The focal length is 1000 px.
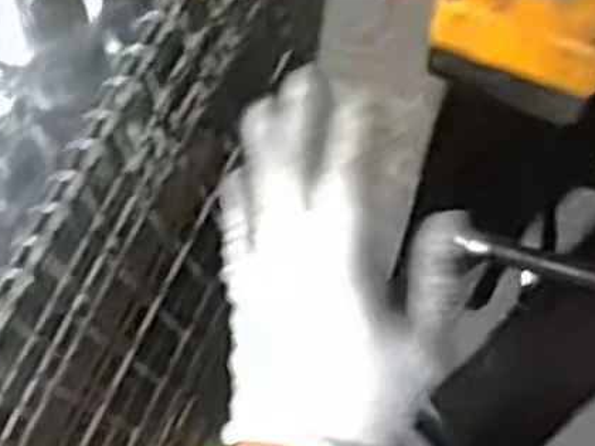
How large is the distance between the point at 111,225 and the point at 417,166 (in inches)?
9.27

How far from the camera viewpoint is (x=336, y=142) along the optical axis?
41.6 cm

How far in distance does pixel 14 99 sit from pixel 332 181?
0.41 m

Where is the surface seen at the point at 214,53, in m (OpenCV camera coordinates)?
(-0.064, -0.131, 0.802)

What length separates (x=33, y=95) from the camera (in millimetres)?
763

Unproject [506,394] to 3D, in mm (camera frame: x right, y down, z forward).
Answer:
(226, 186, 1058)

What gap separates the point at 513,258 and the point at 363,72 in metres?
0.31

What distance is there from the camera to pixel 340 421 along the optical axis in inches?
15.28

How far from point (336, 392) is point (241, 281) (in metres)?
0.07

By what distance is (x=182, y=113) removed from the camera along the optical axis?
79.5 centimetres

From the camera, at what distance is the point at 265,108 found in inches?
17.58

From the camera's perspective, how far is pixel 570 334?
3.617 feet

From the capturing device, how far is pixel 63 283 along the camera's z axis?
2.418 feet

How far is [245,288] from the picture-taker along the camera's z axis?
0.43 m

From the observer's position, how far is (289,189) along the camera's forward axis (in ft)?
1.38

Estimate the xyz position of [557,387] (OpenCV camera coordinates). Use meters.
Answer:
(0.287, 0.182, 1.077)
